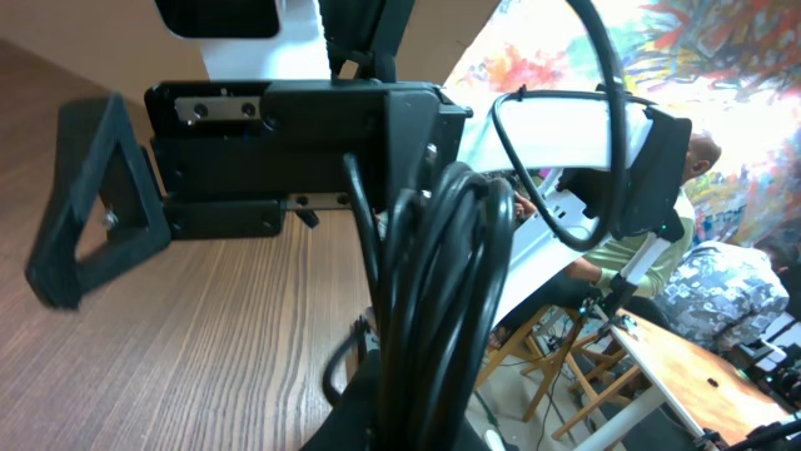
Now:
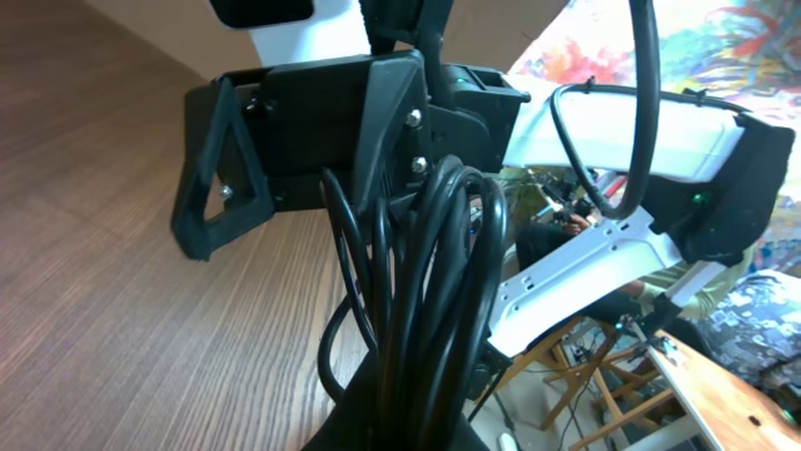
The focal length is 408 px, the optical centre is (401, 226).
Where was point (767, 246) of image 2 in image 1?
[707, 219]
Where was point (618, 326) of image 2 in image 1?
[582, 310]
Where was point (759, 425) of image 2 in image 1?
[717, 386]
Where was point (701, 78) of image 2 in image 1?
[630, 70]
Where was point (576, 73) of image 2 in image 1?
[517, 74]
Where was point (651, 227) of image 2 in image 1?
[585, 212]
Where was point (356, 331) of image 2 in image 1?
[323, 344]
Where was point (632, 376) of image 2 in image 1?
[603, 357]
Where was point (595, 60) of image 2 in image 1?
[533, 61]
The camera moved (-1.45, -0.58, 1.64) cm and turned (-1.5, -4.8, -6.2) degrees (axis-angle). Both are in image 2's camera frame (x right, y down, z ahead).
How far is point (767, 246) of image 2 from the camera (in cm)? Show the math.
In image 1: (707, 219)
Lens distortion: small
Without the rotation = (707, 219) rotated by (1.5, 4.8, 6.2) degrees = (763, 245)
Parallax in x = 763 - 767 = -4 px, too small to triangulate
Depth: about 281.6 cm
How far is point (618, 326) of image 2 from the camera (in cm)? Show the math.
In image 1: (582, 310)
Lens distortion: small
Without the rotation = (582, 310) rotated by (1.5, 4.8, 6.2) degrees = (613, 324)
Parallax in x = 613 - 618 = -5 px, too small to triangulate
Depth: about 153.7 cm
